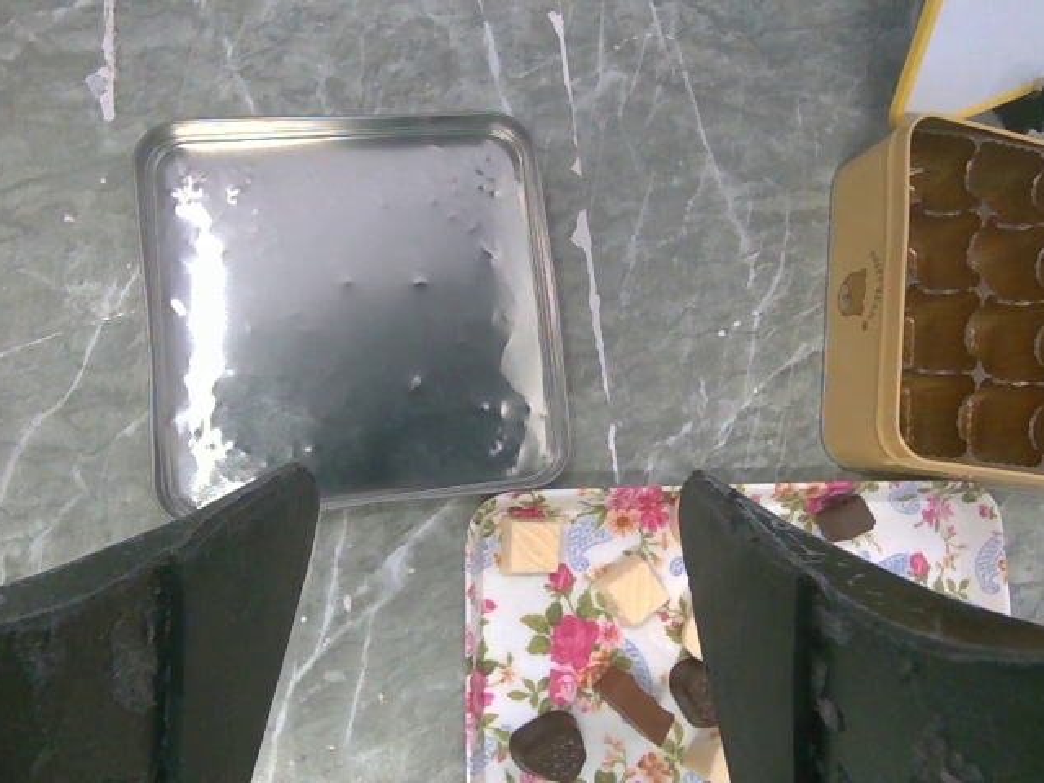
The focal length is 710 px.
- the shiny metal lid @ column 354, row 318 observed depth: 334mm.
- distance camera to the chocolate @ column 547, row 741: 323mm.
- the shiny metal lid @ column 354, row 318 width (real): 190mm.
